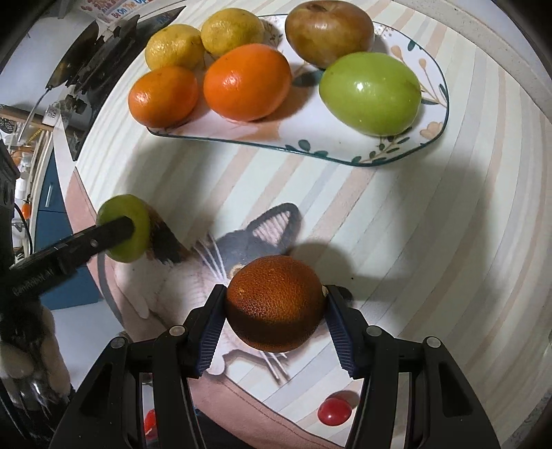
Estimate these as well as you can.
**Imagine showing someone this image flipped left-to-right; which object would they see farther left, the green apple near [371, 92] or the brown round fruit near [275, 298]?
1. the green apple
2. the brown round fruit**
1

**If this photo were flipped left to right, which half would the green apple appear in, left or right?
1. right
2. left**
2

